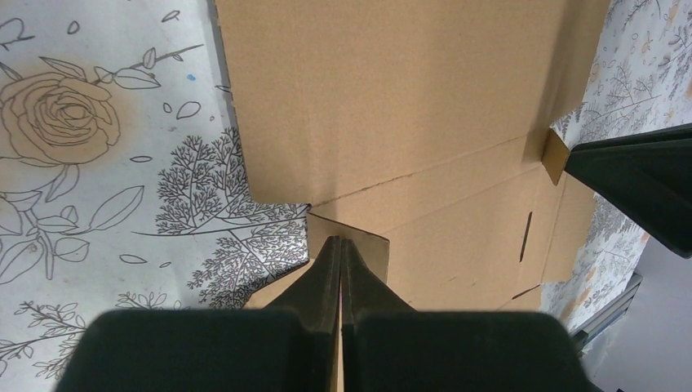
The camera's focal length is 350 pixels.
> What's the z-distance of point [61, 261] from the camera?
112 mm
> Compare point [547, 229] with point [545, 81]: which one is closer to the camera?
point [545, 81]
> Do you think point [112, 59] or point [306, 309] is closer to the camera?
point [306, 309]
